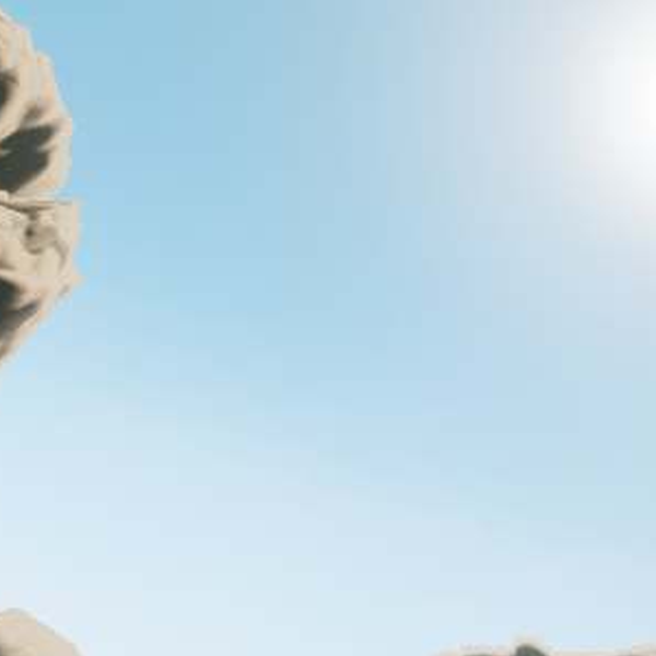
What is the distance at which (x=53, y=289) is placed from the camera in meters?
35.2

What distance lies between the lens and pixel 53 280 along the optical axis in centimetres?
3466

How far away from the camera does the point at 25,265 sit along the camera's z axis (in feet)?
107

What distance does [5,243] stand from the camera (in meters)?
31.1
